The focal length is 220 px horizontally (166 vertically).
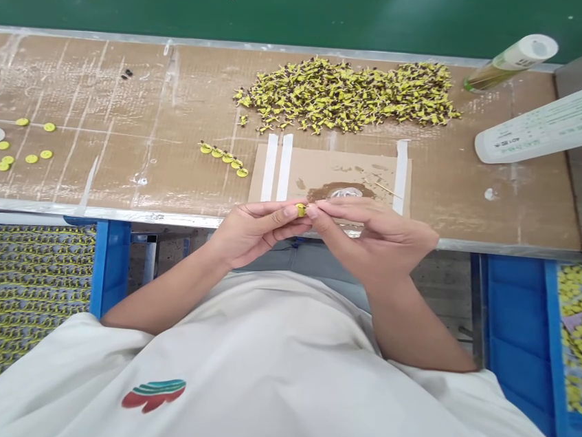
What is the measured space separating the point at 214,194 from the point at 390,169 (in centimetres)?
27.7

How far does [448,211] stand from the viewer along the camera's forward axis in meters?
0.383

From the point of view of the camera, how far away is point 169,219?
300 mm

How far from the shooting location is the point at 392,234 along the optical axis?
0.195 metres

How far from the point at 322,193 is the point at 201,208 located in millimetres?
188

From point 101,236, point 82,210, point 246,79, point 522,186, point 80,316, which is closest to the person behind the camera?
point 80,316

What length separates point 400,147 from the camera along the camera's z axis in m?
0.377

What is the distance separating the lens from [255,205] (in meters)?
0.245

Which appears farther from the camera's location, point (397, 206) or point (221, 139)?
point (397, 206)

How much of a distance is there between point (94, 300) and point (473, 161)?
741mm

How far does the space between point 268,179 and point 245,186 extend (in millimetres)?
37

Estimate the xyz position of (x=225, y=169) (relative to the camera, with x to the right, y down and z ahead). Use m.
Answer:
(-0.104, -0.103, 0.320)

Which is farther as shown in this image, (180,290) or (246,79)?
(246,79)

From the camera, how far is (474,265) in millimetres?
692

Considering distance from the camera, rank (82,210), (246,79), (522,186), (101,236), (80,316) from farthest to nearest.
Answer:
(522,186), (101,236), (246,79), (82,210), (80,316)

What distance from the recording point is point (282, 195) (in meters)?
0.330

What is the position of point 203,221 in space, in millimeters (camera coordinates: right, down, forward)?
(-132, 7, 308)

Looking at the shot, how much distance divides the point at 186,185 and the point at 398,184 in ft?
1.073

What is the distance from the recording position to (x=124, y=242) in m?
0.466

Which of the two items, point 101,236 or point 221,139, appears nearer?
point 221,139

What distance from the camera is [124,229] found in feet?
1.506

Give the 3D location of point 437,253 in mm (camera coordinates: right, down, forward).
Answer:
(705, 224, 1271)

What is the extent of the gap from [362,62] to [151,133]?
1.284 ft
